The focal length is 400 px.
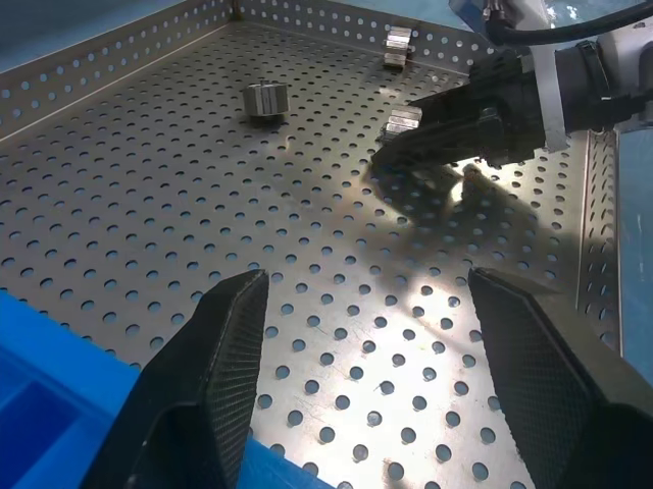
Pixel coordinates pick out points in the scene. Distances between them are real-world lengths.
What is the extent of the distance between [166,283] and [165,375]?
155 mm

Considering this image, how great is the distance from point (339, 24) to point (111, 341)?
1.258ft

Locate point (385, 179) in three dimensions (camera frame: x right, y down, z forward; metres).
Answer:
(0.041, -0.047, 0.278)

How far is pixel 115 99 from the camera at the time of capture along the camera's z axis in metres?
0.337

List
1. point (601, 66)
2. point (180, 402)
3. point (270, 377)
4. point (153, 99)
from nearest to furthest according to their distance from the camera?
point (180, 402), point (270, 377), point (601, 66), point (153, 99)

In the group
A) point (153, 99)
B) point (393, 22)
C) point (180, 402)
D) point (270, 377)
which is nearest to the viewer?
point (180, 402)

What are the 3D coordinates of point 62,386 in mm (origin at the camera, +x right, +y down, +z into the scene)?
(-77, 41, 116)

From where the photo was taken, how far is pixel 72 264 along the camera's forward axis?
0.219m

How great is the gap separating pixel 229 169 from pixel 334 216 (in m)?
0.085

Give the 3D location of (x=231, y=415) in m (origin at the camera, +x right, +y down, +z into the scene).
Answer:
(-0.017, 0.031, 0.073)

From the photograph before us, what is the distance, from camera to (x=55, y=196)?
252mm

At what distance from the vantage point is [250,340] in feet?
0.292

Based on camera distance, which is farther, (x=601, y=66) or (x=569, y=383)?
(x=601, y=66)

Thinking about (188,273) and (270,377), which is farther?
(188,273)

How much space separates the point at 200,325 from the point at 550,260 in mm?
224

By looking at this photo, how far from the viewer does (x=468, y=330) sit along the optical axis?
0.199 m

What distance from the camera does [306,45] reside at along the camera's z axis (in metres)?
0.428

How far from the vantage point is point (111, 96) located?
0.340 metres

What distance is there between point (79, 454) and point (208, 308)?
0.350 ft

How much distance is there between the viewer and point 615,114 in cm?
21.3

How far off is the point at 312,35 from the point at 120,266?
0.344 metres

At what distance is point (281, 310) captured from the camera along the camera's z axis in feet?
0.666

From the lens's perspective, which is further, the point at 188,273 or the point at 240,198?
the point at 240,198
